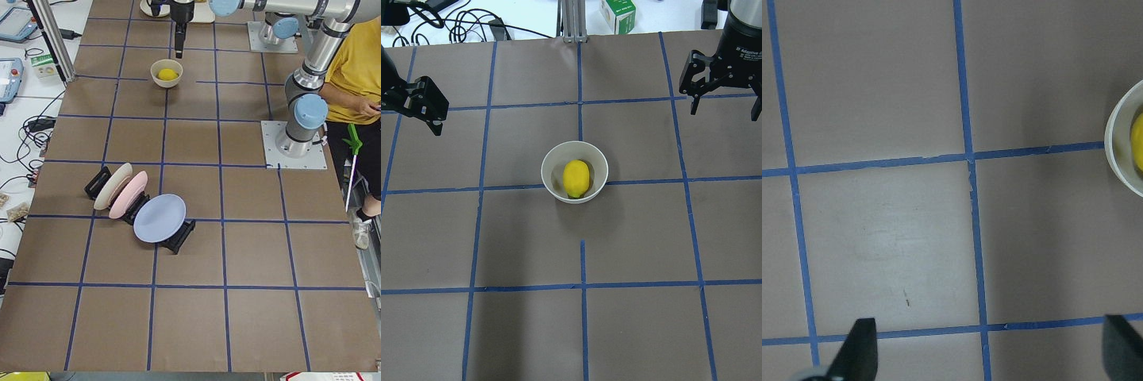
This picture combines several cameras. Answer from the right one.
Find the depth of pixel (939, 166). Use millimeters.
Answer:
487 mm
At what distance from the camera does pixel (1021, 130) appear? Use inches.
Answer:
18.8 in
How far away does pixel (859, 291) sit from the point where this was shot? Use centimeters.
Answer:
51.2 cm
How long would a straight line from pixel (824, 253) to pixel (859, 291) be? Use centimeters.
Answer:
7.2 cm
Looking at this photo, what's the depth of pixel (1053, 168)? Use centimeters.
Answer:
48.2 cm
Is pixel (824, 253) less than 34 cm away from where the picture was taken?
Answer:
no
